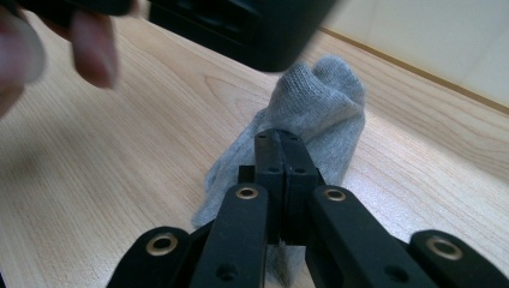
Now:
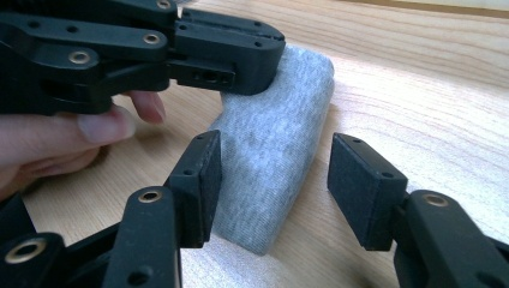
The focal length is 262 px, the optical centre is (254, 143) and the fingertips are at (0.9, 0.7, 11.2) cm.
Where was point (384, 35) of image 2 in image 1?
[377, 85]
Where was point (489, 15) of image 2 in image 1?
[461, 92]
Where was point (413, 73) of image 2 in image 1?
[396, 127]
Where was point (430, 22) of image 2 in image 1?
[416, 84]
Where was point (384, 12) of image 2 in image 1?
[380, 64]
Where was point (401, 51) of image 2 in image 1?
[389, 103]
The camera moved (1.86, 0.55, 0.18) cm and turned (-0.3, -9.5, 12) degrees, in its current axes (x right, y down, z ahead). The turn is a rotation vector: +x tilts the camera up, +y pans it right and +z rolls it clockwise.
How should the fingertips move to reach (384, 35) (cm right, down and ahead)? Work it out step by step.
In image 1: (377, 85)
Lens distortion: small
Corrected for the turn = (377, 85) rotated by (0.3, 9.5, -12) degrees = (418, 46)
Shift in x = 418 - 384 = 34 px
Pixels from centre = 418 - 254 = 164 px
Depth = (focal length * move right - pixels from centre * move ahead) / shift = (262 * 1.86 - 164 * 0.18) / 34 = (487.32 - 29.52) / 34 = 457.8 / 34 = 13.5 cm
Right of the camera = (x - centre x) * depth / focal length = (384 - 254) * 13.5 / 262 = 6.7 cm
Down from the camera = (y - centre y) * depth / focal length = (35 - 143) * 13.5 / 262 = -5.6 cm
From the fingertips = (right, down, depth) - fingertips = (6.7, -5.6, 13.5) - (0.9, 0.7, 11.2) = (5.8, -6.3, 2.3) cm
Between the fingers? no
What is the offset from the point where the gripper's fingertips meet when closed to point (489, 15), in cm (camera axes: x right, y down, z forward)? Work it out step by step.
In image 1: (461, 92)
Lens distortion: small
Corrected for the turn = (461, 92) rotated by (0.3, 9.5, -12) degrees = (524, 28)
Shift in x = 524 - 489 = 35 px
Pixels from centre = 524 - 254 = 270 px
Depth = (focal length * move right - pixels from centre * move ahead) / shift = (262 * 1.86 - 270 * 0.18) / 35 = (487.32 - 48.6) / 35 = 438.72 / 35 = 12.5 cm
Right of the camera = (x - centre x) * depth / focal length = (489 - 254) * 12.5 / 262 = 11.2 cm
Down from the camera = (y - centre y) * depth / focal length = (15 - 143) * 12.5 / 262 = -6.1 cm
From the fingertips = (right, down, depth) - fingertips = (11.2, -6.1, 12.5) - (0.9, 0.7, 11.2) = (10.3, -6.8, 1.3) cm
Between the fingers? no
